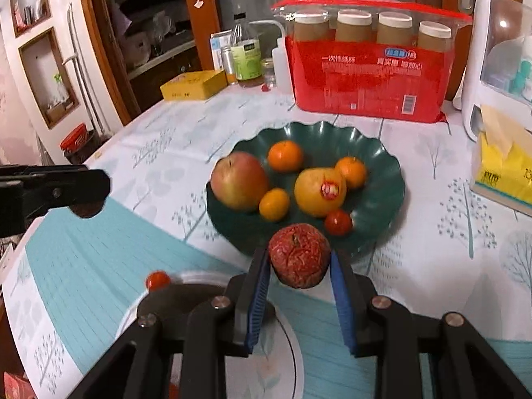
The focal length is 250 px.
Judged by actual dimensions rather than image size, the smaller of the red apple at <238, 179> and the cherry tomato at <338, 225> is the cherry tomato.
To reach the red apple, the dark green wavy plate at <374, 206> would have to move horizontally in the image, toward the left.
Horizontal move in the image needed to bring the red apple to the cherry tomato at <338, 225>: right.
